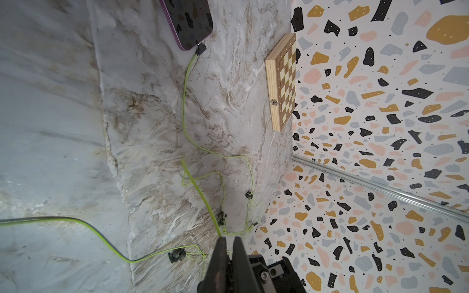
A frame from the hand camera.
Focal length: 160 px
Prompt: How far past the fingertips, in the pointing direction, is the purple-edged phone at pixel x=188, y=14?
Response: 20.8 centimetres.

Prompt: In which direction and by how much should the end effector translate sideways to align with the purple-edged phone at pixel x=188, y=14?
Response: Left 5.7 centimetres.

